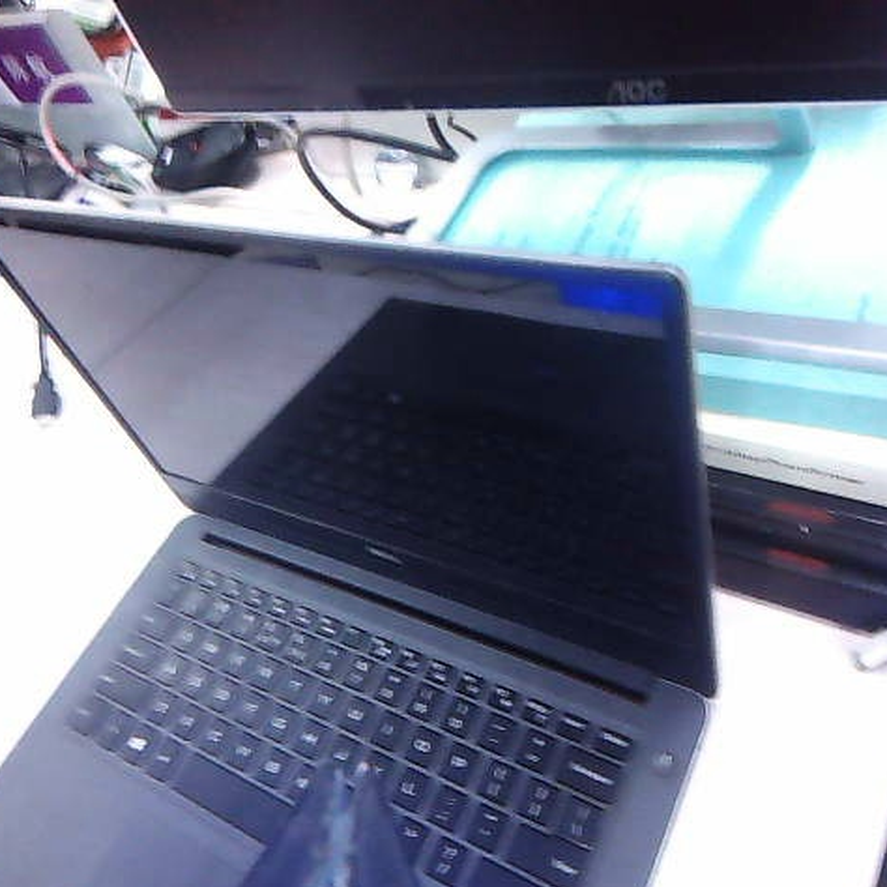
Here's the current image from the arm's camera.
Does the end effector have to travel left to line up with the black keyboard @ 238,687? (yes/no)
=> yes
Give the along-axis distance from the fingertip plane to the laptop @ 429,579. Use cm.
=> approx. 25.7 cm
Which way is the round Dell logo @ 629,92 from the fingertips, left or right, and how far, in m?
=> right by 0.079 m
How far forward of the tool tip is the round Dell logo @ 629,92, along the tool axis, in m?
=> approx. 0.295 m
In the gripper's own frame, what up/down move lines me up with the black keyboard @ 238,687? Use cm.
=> down by 24.5 cm
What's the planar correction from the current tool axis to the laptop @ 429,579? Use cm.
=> right by 0.2 cm; down by 19.0 cm
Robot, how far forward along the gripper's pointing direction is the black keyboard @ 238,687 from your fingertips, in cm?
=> approx. 23.8 cm
